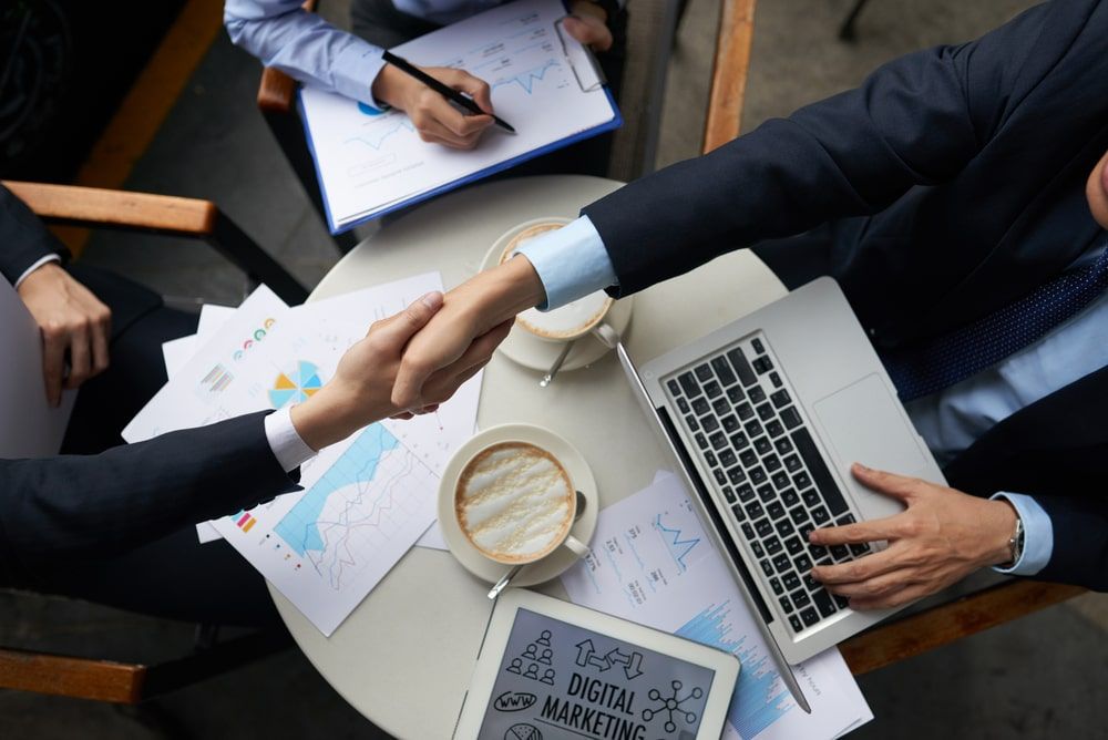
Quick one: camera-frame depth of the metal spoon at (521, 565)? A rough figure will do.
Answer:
91 centimetres
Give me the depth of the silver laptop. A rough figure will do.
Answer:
92 centimetres
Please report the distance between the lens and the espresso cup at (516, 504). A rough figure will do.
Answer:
91 centimetres
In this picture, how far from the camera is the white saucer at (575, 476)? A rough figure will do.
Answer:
93 centimetres
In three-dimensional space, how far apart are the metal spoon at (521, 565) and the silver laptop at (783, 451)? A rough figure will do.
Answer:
26 centimetres
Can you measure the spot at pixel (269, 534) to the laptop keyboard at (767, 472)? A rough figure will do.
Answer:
47 centimetres
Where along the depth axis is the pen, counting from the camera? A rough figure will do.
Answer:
99 centimetres
